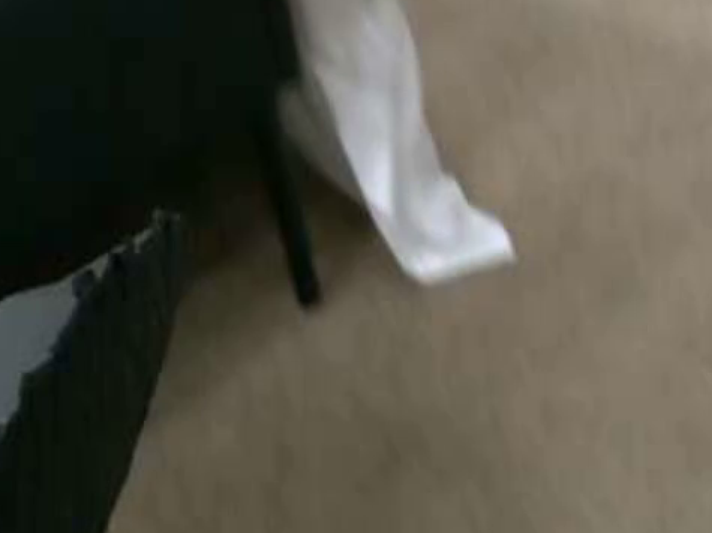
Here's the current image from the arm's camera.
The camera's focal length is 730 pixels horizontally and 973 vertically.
Input: Find out if the point at [320, 44] is farther than 45 in from the camera
Reply YES or NO.
Output: NO
Input: Find out if the point at [114, 20] is farther than 37 in from the camera
Reply YES or NO.
Output: NO
Input: Find out if the point at [291, 458] is farther than 20 in from the camera
Reply YES or NO.
Output: YES
